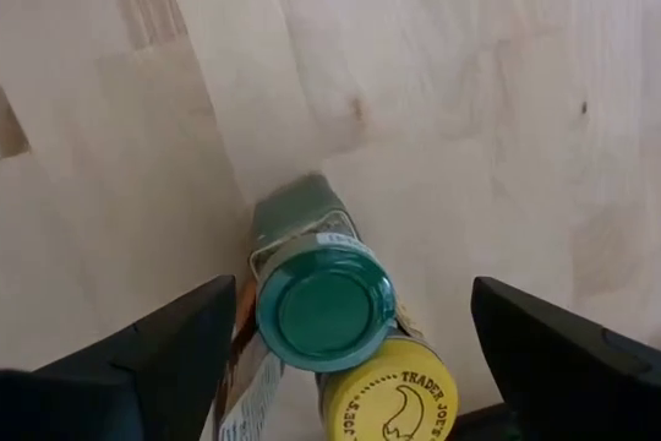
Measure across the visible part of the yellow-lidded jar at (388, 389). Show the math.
Physical size ≈ 4.6 cm
Endpoints: (323, 389), (455, 389)
Size in the image = 455 − 323 = 132 px
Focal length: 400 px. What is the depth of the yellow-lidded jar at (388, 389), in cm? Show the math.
Depth = focal length × physical size ÷ size in the image = 400 × 4.6 ÷ 132 = 13.9 cm
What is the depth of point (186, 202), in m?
0.216
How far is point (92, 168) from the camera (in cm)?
20.6
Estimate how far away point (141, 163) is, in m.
0.208
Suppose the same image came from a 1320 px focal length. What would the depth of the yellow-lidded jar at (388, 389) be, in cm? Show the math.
Depth = focal length × physical size ÷ size in the image = 1320 × 4.6 ÷ 132 = 46.0 cm
